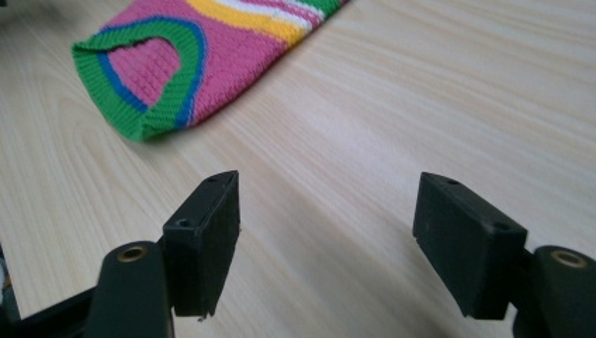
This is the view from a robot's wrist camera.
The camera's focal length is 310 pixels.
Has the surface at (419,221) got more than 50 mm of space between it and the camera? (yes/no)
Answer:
Yes
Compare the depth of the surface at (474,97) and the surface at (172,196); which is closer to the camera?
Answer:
surface at (474,97)
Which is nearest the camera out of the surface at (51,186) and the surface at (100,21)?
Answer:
surface at (51,186)
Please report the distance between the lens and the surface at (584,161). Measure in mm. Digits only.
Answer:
111
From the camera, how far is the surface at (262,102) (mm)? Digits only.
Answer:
169
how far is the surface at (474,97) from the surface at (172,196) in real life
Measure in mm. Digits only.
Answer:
151
